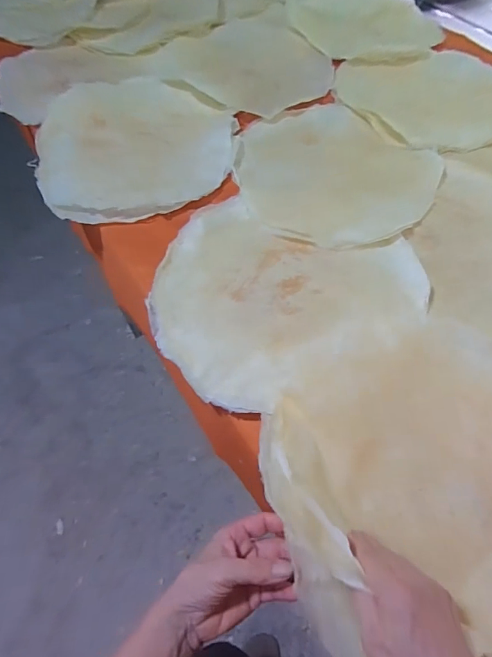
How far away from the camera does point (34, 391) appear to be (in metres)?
1.281

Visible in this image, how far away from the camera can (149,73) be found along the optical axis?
2.694 ft

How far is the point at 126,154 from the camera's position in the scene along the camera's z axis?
27.60 inches

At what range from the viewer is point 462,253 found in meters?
0.592

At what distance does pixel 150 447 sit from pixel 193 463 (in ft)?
0.465

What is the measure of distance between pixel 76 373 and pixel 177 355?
0.937 metres

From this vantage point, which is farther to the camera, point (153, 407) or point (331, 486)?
point (153, 407)

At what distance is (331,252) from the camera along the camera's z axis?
1.952ft

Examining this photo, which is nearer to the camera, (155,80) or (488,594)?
(488,594)

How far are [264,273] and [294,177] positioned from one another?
0.214 meters

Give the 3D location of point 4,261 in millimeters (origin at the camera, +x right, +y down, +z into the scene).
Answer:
(-971, -270, 1581)

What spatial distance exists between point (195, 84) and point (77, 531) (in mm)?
1166

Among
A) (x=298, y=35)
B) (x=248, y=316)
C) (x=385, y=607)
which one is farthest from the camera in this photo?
(x=298, y=35)

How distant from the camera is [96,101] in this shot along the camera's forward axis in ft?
2.519

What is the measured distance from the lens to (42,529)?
1.117m

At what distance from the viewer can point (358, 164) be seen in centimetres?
68.9

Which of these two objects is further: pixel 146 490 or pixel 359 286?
pixel 146 490

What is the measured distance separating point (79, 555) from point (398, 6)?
164.9 centimetres

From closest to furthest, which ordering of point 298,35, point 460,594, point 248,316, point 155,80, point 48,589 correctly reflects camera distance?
1. point 460,594
2. point 248,316
3. point 155,80
4. point 298,35
5. point 48,589

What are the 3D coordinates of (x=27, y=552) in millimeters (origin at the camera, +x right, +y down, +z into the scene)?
(-612, 627, 1102)

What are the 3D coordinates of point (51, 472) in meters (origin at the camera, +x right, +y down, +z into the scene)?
(-0.585, 0.434, 1.186)

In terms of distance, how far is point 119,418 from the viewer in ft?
4.182

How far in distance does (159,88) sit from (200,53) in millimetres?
162
